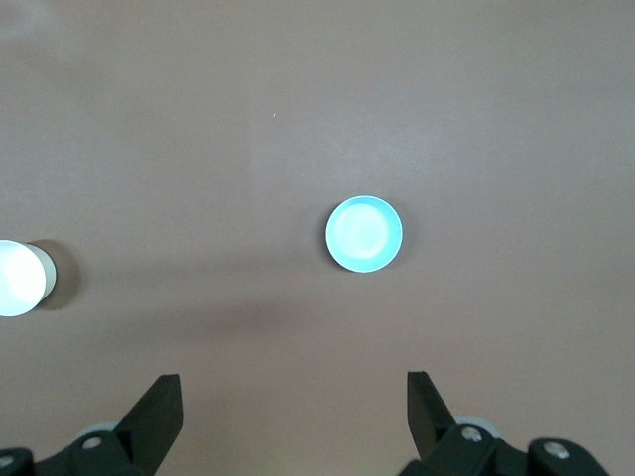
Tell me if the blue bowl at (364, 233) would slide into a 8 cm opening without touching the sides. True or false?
false
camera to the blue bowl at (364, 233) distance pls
The blue bowl at (364, 233) has a depth from the camera of 25.2 in.
